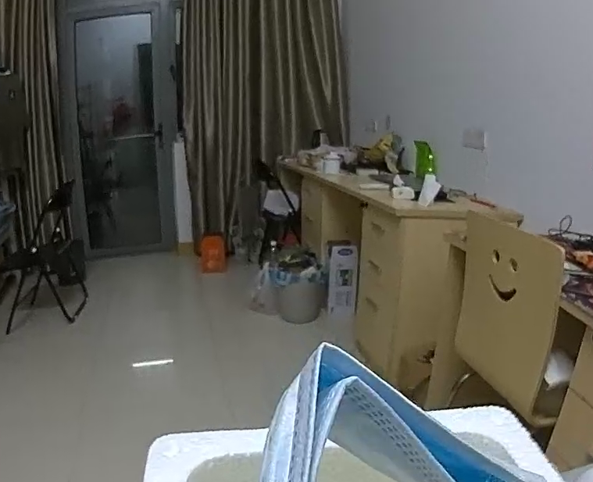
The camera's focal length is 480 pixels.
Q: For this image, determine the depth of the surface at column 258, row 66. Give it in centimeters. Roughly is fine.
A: About 346cm.
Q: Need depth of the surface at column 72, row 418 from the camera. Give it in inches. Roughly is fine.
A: 63in, roughly.
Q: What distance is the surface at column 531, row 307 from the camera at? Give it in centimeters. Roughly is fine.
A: Approximately 99cm.
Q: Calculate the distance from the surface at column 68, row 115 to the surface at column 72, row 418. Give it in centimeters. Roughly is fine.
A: That's roughly 249cm.
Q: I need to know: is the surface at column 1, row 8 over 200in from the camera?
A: No
